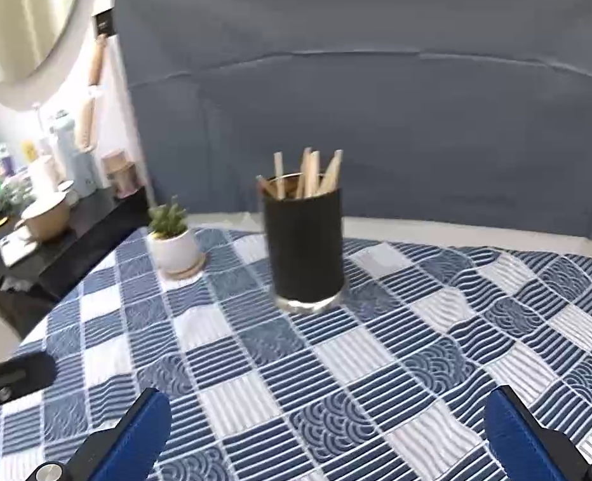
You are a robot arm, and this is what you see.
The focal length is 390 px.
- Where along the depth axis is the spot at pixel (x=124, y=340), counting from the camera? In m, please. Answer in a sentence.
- From where the picture was taken, the spot at pixel (x=124, y=340) is about 0.511 m away.
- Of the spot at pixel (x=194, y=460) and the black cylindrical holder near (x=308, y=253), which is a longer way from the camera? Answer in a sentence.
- When the spot at pixel (x=194, y=460) and the black cylindrical holder near (x=308, y=253) are compared by camera distance, the farther is the black cylindrical holder near (x=308, y=253).
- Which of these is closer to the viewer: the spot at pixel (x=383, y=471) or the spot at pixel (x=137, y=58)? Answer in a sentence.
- Of the spot at pixel (x=383, y=471) and the spot at pixel (x=137, y=58), nearest the camera position is the spot at pixel (x=383, y=471).
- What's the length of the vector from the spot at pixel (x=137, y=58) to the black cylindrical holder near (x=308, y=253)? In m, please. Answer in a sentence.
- The real-world distance between the spot at pixel (x=137, y=58) and the black cylindrical holder near (x=308, y=253) is approximately 0.566 m.
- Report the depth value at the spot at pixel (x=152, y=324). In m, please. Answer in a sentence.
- From the lens, the spot at pixel (x=152, y=324) is about 0.539 m away.
